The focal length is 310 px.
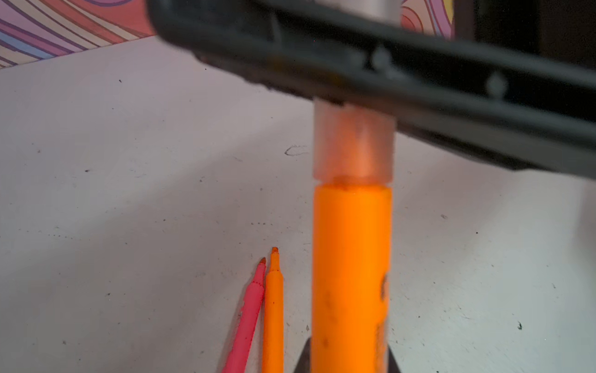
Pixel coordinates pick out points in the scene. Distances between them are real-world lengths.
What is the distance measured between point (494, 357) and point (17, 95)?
0.567 metres

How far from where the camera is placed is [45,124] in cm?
38.5

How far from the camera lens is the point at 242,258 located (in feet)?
0.962

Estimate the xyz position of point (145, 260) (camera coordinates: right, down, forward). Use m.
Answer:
(-0.126, 0.058, 0.286)

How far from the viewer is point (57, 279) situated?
0.896 ft

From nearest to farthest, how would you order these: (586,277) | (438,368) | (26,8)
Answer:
(438,368) → (586,277) → (26,8)

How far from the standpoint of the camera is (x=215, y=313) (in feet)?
0.856

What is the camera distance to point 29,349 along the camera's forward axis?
241mm

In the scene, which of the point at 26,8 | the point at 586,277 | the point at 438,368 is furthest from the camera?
the point at 26,8

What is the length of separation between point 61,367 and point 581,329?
0.427 m

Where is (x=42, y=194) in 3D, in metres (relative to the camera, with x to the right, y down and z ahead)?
(-0.230, 0.006, 0.324)

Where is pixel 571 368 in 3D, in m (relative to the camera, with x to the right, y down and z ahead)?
(0.239, 0.149, 0.240)

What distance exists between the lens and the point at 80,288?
269 mm

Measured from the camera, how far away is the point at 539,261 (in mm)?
306

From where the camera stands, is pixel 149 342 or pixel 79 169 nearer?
pixel 149 342

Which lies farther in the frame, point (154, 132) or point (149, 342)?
point (154, 132)

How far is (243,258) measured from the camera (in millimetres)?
293

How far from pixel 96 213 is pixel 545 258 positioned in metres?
0.459

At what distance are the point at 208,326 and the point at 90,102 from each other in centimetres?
31.0

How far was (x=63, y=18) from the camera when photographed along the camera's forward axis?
488mm

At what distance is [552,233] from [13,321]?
1.672ft

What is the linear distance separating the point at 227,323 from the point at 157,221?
116mm

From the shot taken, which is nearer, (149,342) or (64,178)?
(149,342)
